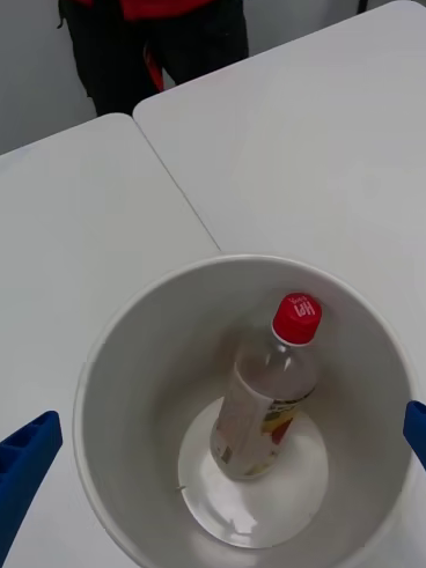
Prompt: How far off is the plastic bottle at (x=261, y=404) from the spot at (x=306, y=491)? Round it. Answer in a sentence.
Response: The plastic bottle at (x=261, y=404) lies at a distance from the spot at (x=306, y=491) of about 0.18 m.

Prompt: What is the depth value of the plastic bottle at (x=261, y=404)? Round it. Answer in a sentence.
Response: Measured from the camera, the plastic bottle at (x=261, y=404) is 0.31 m away.

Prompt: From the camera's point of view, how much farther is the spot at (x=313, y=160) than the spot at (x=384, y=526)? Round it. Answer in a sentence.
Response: Subtracting the depth of the spot at (x=384, y=526) from that of the spot at (x=313, y=160) gives 0.45 m.

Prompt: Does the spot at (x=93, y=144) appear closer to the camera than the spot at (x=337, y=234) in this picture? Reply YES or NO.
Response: NO

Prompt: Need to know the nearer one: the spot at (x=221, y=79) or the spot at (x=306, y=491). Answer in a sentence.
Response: In the depth comparison of the spot at (x=221, y=79) and the spot at (x=306, y=491), the closer one is the spot at (x=306, y=491).

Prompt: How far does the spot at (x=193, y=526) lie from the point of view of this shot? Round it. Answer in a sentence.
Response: The camera sees the spot at (x=193, y=526) at a depth of 0.41 m.

